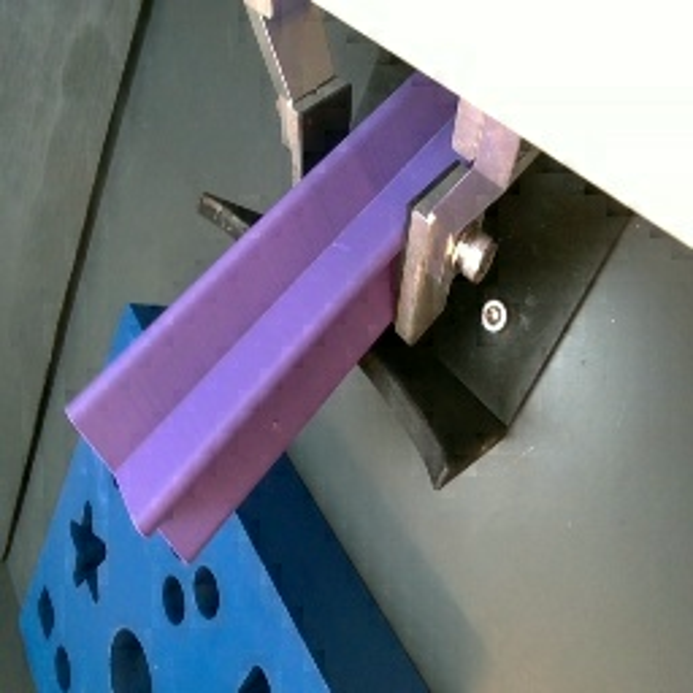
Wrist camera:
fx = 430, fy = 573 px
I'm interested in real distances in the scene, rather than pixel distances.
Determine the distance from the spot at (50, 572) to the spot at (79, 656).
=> 5.2 cm
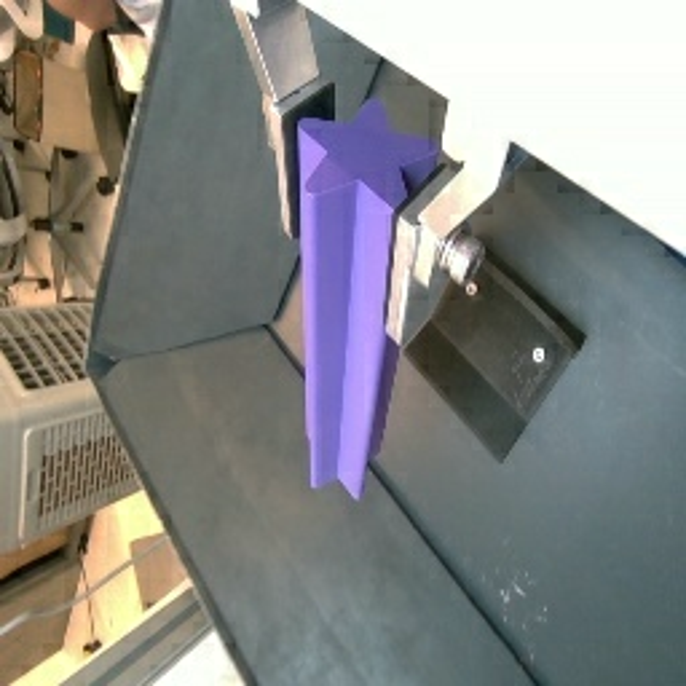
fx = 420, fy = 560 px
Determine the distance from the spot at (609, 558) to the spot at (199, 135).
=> 51.0 cm
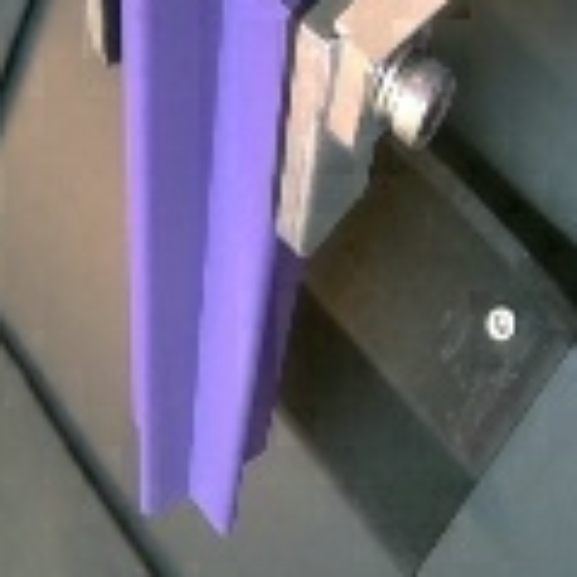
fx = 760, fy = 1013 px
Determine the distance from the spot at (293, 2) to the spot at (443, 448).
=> 23.2 cm
